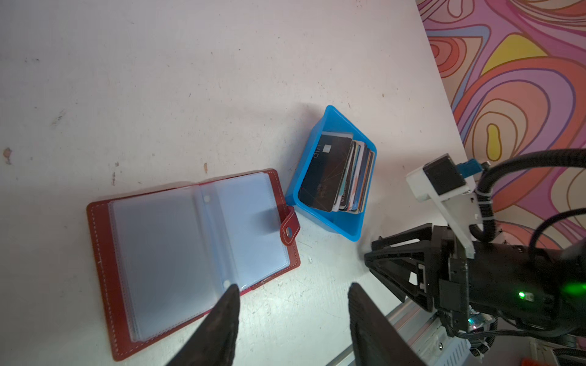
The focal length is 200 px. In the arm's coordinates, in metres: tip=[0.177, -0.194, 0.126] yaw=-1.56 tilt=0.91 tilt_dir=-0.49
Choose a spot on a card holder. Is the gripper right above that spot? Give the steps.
Card holder: pixel (101, 270)
Going straight down, the gripper lands at: (227, 274)
Offset right in the image ≈ -0.088 m
Offset up in the image ≈ 0.007 m
Image right, in the arm's axes = (cos(yaw), sin(yaw)) = (cos(-1.56), sin(-1.56)) = (0.011, -1.000)
Image up, in the arm's axes = (-sin(yaw), cos(yaw)) = (1.000, 0.011)
Move = offset right · image right + offset up · image up = -0.088 · (0.011, -1.000) + 0.007 · (1.000, 0.011) = (0.006, 0.088) m
Goal = tip + move = (0.177, -0.194) + (0.006, 0.088) = (0.183, -0.106) m
Length of the move = √(0.006² + 0.088²) = 0.088 m
Lined up (within 0.02 m)? 0.088 ≥ 0.02, so no
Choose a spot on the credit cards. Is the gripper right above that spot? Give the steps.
Credit cards: pixel (326, 171)
Going straight down, the gripper lands at: (227, 274)
Offset right in the image ≈ 0.095 m
Offset up in the image ≈ 0.099 m
Image right, in the arm's axes = (cos(yaw), sin(yaw)) = (cos(-1.56), sin(-1.56)) = (0.011, -1.000)
Image up, in the arm's axes = (-sin(yaw), cos(yaw)) = (1.000, 0.011)
Move = offset right · image right + offset up · image up = 0.095 · (0.011, -1.000) + 0.099 · (1.000, 0.011) = (0.100, -0.094) m
Goal = tip + move = (0.177, -0.194) + (0.100, -0.094) = (0.277, -0.288) m
Length of the move = √(0.100² + (-0.094)²) = 0.137 m
Lined up (within 0.02 m)? 0.137 ≥ 0.02, so no
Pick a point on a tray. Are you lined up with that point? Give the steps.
Tray: pixel (332, 221)
Going straight down, the gripper lands at: (227, 274)
Offset right in the image ≈ 0.106 m
Offset up in the image ≈ 0.047 m
Image right, in the arm's axes = (cos(yaw), sin(yaw)) = (cos(-1.56), sin(-1.56)) = (0.011, -1.000)
Image up, in the arm's axes = (-sin(yaw), cos(yaw)) = (1.000, 0.011)
Move = offset right · image right + offset up · image up = 0.106 · (0.011, -1.000) + 0.047 · (1.000, 0.011) = (0.048, -0.105) m
Goal = tip + move = (0.177, -0.194) + (0.048, -0.105) = (0.225, -0.299) m
Length of the move = √(0.048² + (-0.105)²) = 0.115 m
Lined up (within 0.02 m)? 0.115 ≥ 0.02, so no
